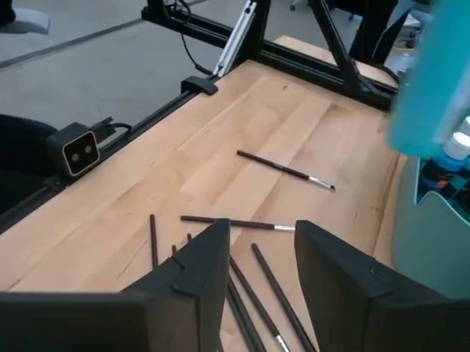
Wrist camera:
To tow the teal bin at (447, 254) further from the centre of the photo, which side of it should the rope be tied to, left or right?
Right.

In a left-to-right mirrored copy of this picture, which half holds the part of the teal bin at (447, 254): right or left?
Left.

